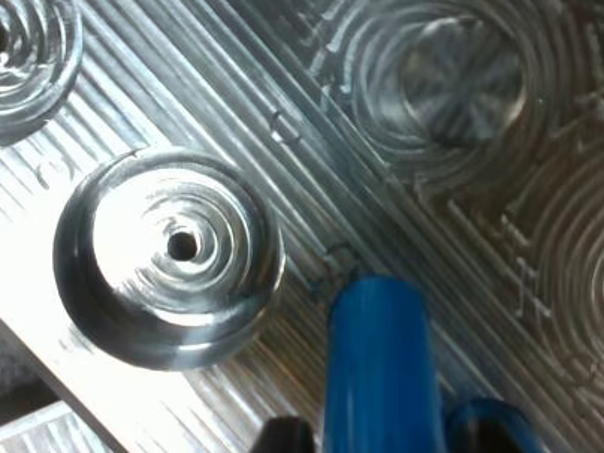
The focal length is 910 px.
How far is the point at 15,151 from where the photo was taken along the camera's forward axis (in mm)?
161

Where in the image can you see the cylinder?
(378, 389)

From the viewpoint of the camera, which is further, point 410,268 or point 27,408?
point 27,408

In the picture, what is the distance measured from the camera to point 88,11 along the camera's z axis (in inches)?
6.15

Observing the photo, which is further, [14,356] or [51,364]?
[14,356]

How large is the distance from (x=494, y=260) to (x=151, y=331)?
63 mm

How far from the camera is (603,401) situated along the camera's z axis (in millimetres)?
167

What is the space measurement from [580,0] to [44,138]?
0.096 m

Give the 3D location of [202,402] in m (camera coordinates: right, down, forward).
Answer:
(-0.018, 0.032, 0.167)

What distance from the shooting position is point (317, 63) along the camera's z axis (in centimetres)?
15.7

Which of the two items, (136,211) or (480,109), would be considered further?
(136,211)

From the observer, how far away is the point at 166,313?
0.551 ft

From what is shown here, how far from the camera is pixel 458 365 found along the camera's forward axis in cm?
16.6

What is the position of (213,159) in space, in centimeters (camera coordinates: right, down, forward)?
(-1.6, -1.2, 16.0)

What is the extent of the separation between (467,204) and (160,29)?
6.1cm

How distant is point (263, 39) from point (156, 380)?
0.211 feet

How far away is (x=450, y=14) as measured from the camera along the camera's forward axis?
15.5cm

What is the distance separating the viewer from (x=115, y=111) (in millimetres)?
159
